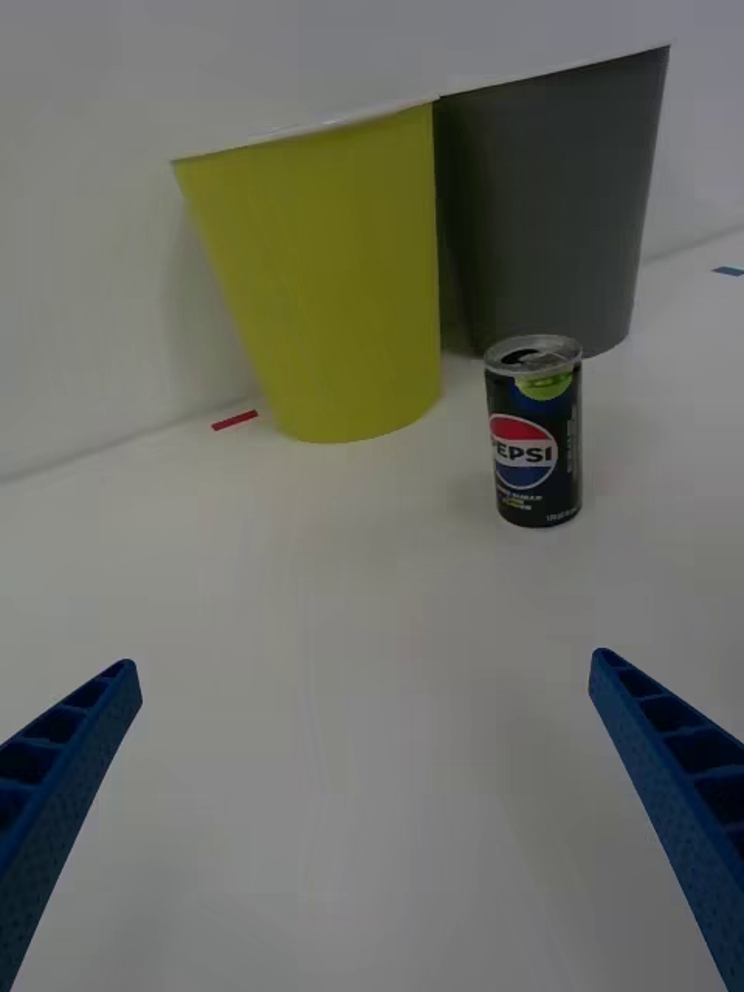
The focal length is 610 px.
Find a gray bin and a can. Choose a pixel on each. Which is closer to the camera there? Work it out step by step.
Gray bin: at (546, 205), depth ≈ 48.1 cm
Can: at (533, 397), depth ≈ 32.0 cm
Comparison: 32.0 < 48.1
Closer to the camera: can
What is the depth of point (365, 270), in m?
0.436
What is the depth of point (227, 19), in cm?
48.6
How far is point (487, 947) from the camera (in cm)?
19.5
